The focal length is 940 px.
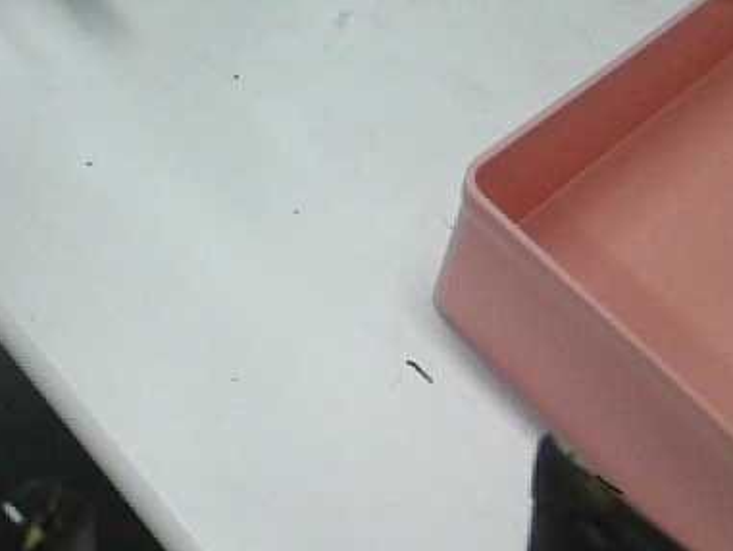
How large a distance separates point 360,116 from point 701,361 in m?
0.209

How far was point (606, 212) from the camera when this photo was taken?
50.3 cm

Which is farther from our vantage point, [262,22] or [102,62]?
[262,22]

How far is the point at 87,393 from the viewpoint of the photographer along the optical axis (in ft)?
1.333

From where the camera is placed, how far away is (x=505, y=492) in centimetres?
42.3

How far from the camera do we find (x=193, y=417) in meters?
0.411

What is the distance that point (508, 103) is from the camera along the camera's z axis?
533mm

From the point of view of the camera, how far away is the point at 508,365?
0.438 meters

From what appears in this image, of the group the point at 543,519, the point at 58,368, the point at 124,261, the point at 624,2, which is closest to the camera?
the point at 543,519

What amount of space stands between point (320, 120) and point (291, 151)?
1.04 inches

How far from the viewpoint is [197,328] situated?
16.99 inches

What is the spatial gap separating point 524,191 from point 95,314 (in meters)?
0.208

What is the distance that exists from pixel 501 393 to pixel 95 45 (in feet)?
0.911

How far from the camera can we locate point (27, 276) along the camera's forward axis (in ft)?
1.401

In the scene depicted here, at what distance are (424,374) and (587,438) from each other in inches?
3.00

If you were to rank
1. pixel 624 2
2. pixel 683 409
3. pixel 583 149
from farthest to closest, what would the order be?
pixel 624 2 > pixel 583 149 > pixel 683 409

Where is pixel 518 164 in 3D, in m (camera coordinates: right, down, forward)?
(0.065, -0.048, 0.416)

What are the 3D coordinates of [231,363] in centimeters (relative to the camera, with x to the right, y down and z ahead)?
(-6.1, 4.0, 42.7)

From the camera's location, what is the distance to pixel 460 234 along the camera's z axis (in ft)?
1.309

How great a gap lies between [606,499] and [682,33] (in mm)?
399

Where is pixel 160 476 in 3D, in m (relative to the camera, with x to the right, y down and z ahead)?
(-0.087, 0.085, 0.396)

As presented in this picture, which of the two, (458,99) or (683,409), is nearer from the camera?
(683,409)

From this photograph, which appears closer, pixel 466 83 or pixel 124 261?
pixel 124 261
